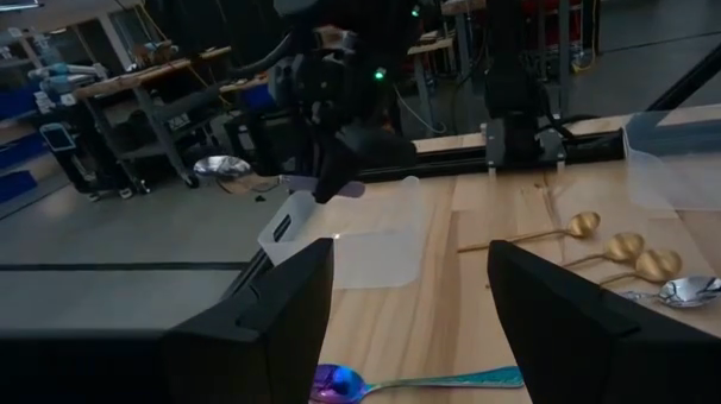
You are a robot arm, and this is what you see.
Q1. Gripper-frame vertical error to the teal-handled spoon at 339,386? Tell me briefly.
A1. Shift 223 mm down.

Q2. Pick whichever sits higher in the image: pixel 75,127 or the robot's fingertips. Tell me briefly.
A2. Pixel 75,127 is higher in the image.

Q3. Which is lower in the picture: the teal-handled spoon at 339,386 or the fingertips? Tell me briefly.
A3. In the picture, the teal-handled spoon at 339,386 appears lower than the fingertips.

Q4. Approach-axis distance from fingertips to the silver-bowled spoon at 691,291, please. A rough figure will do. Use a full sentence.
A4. For the fingertips to be even with the silver-bowled spoon at 691,291, the arm must advance 202 mm.

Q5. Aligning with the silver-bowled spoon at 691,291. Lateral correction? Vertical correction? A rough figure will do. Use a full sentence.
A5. Relative to where the gripper currently aims, the silver-bowled spoon at 691,291 lies 272 mm right and 149 mm down.

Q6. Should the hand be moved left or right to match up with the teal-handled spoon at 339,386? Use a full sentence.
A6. The teal-handled spoon at 339,386 is positioned to the gripper's left.

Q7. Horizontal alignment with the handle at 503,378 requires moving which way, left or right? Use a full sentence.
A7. The lateral correction needed for the handle at 503,378 is to the right.

